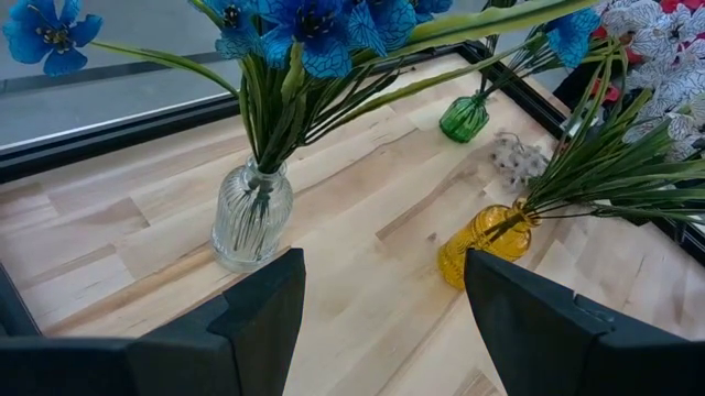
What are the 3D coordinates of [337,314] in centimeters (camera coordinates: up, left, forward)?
(-11.3, 1.8, 35.9)

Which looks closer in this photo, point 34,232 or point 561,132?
point 34,232

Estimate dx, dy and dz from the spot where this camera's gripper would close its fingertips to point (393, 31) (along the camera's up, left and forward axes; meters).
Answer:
(0.075, -0.002, 0.007)

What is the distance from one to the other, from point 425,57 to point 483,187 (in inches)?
12.47

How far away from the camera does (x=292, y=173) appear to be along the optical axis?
436 millimetres

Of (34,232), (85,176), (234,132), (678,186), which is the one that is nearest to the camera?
(678,186)

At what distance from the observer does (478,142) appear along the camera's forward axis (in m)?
0.625

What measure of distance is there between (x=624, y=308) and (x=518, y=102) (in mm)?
447

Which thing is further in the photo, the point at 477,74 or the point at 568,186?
the point at 477,74

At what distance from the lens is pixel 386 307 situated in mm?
381

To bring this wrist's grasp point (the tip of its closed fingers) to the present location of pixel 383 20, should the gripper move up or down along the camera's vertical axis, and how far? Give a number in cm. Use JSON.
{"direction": "up", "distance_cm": 7.8}

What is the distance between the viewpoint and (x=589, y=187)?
0.949 ft

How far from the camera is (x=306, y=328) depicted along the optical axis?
0.340 metres

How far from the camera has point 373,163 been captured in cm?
49.9

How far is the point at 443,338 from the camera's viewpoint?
386 mm

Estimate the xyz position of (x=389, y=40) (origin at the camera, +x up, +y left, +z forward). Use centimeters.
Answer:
(5.4, -1.1, 11.7)

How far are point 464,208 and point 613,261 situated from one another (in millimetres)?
284

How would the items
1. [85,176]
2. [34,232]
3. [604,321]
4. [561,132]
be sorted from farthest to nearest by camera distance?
[561,132] → [85,176] → [34,232] → [604,321]

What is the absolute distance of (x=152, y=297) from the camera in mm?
307

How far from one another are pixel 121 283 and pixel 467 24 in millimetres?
327

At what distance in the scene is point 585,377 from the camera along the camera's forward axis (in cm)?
5.9

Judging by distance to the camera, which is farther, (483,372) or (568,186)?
(483,372)

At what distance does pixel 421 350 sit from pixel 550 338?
32.8 cm

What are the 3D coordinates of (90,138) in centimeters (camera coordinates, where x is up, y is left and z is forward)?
(6.4, 26.5, 35.3)

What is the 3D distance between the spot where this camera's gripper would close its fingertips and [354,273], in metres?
0.287

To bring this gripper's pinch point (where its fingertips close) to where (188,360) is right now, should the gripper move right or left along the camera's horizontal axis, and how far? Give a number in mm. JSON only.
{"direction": "left", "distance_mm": 31}

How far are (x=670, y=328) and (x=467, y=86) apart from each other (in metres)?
0.527
